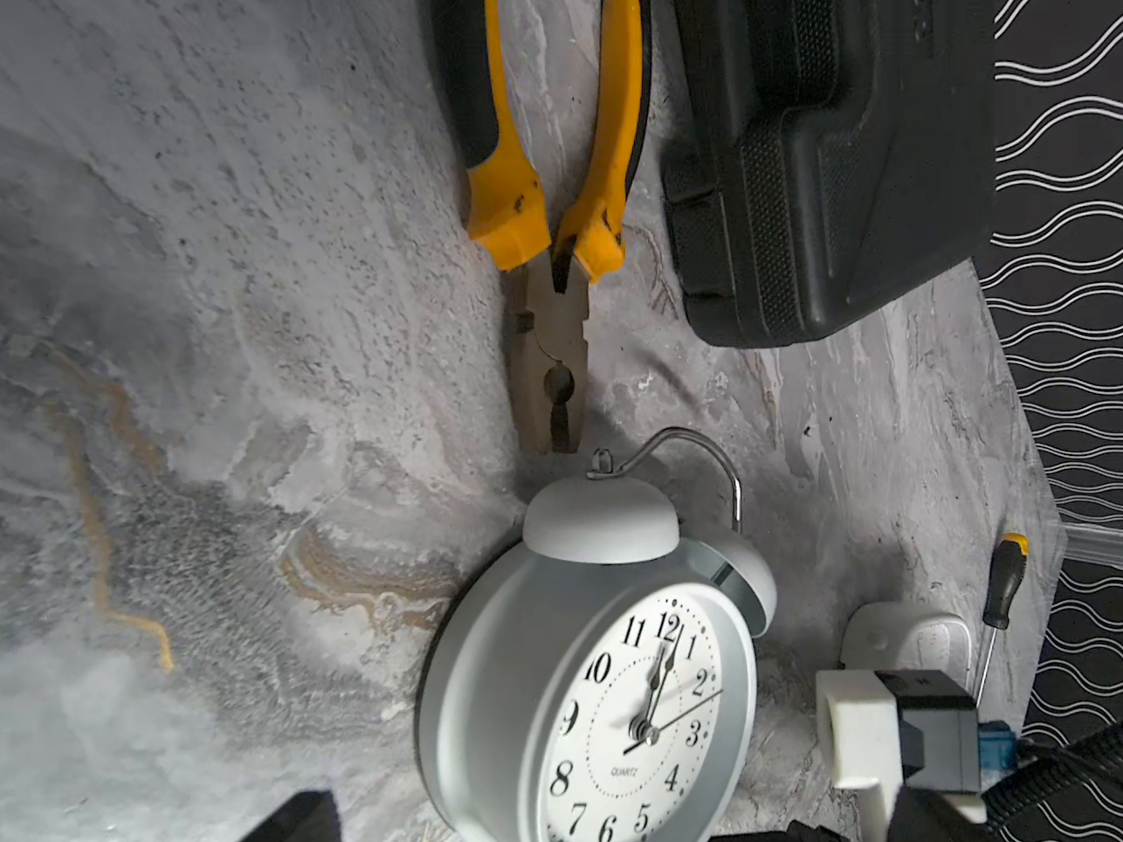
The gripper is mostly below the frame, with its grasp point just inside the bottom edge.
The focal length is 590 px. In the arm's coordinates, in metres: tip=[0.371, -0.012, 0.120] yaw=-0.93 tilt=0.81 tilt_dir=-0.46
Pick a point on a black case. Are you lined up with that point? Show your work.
Black case: pixel (819, 162)
Where the gripper would land, going straight down: (368, 639)
Gap right in the image ≈ 0.128 m
Gap up in the image ≈ 0.139 m
Image right, in the arm's axes = (cos(yaw), sin(yaw)) = (cos(-0.93), sin(-0.93)) = (0.598, -0.802)
Image up, in the arm's axes = (-sin(yaw), cos(yaw)) = (0.802, 0.598)
Move = gap right × image right + gap up × image up = 0.128 × (0.598, -0.802) + 0.139 × (0.802, 0.598) = (0.188, -0.020) m
New position = tip + move = (0.371, -0.012) + (0.188, -0.020) = (0.559, -0.032) m
Distance to move = √(0.188² + (-0.020)²) = 0.189 m
Lined up (within 0.02 m)? 0.189 ≥ 0.02, so no
